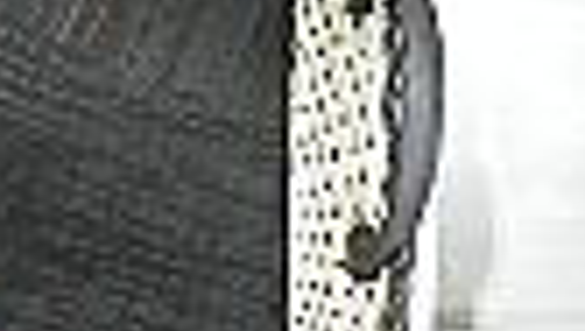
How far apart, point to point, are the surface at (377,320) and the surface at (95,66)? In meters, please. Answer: Roughly 0.243 m in a straight line.
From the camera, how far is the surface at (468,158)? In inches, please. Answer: 17.7 in.
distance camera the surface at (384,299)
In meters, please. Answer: About 0.279 m.
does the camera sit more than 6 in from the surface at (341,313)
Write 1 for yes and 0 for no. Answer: 1
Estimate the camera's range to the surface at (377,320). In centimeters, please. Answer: I'd say 28.5 cm.
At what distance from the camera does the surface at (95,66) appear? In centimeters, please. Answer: 41.1 cm, roughly.
